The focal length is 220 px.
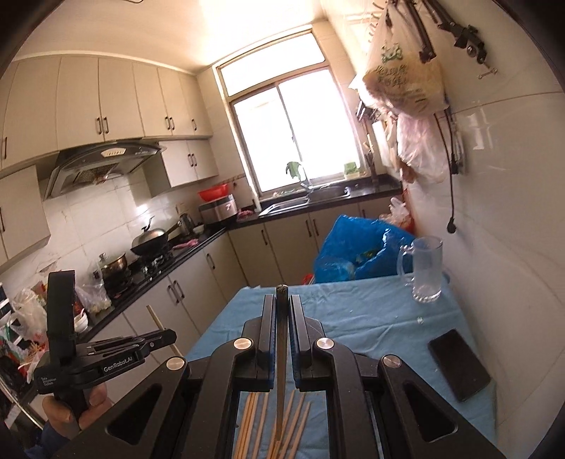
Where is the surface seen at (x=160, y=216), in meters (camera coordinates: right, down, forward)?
(-1.094, -0.260, 1.796)

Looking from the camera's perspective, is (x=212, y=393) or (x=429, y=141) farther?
(x=429, y=141)

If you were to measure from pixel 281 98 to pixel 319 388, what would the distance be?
230.2 cm

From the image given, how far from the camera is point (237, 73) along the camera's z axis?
1.818m

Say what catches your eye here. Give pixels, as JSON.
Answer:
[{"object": "black phone", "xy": [459, 364]}]

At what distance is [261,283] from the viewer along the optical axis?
6.434 ft

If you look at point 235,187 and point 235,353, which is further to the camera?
point 235,187

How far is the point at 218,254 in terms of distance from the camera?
1674mm

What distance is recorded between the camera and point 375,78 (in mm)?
390

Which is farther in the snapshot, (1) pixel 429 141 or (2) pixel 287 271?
(2) pixel 287 271

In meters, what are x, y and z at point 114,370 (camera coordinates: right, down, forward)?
(-0.136, 0.105, 0.118)

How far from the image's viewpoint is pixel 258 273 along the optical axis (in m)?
1.922

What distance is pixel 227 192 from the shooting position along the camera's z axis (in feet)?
7.023

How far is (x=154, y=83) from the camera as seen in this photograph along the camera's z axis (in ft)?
4.167

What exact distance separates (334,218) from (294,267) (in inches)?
21.06

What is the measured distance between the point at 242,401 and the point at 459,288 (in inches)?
29.65

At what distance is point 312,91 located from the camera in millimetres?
1704

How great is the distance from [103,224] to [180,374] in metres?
1.741
